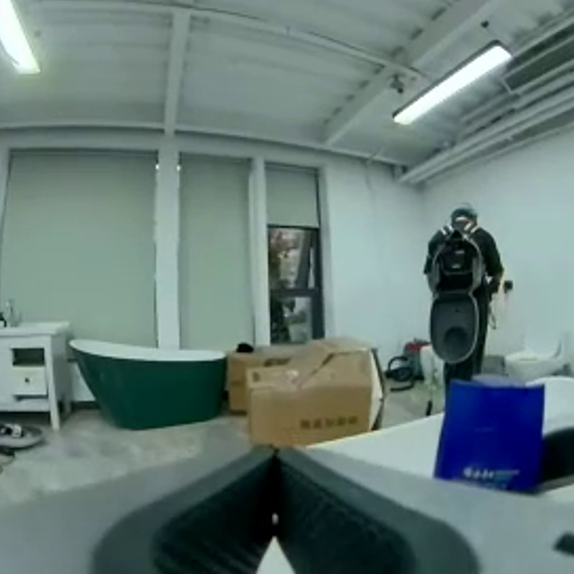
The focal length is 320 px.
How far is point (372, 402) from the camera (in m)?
1.860
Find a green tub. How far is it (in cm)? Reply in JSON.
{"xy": [142, 389], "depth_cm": 220.9}
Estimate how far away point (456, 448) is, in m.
0.143
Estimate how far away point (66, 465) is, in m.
1.586
